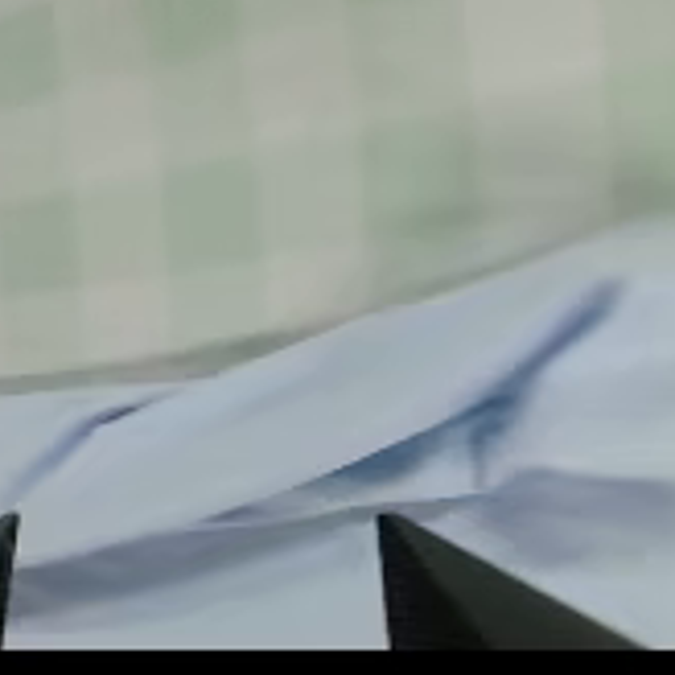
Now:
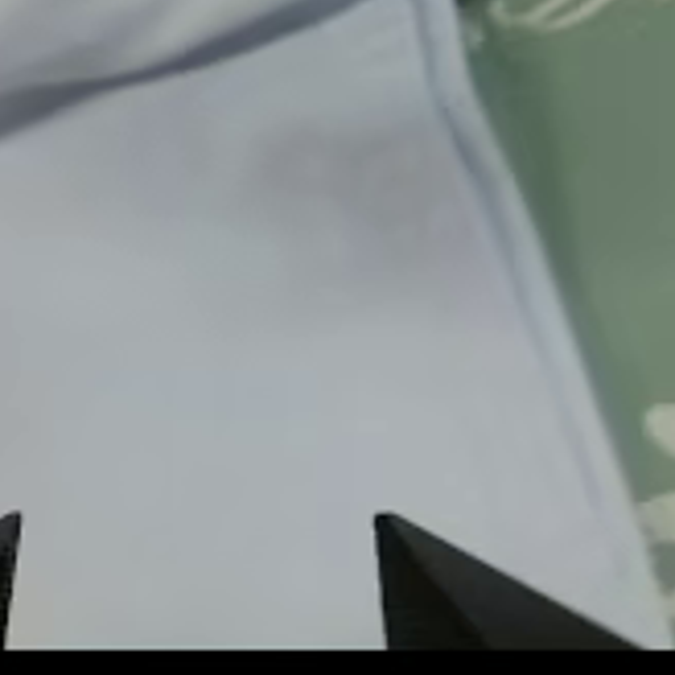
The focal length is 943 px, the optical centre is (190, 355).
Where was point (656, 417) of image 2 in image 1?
out of view
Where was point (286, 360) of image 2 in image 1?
out of view
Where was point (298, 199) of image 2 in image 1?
out of view
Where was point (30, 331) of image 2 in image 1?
out of view
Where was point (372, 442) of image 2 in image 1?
out of view
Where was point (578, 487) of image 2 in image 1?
out of view
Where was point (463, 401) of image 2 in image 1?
out of view
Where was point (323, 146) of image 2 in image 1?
out of view
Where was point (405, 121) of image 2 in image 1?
out of view
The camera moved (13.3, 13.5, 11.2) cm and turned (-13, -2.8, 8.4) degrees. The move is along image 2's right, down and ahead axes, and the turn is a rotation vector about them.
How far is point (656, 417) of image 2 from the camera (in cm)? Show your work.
Match in image 1: out of view, so can't triangulate
Estimated depth: about 20.0 cm
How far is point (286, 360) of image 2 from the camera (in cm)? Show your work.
Match in image 1: out of view, so can't triangulate
Estimated depth: about 24.1 cm
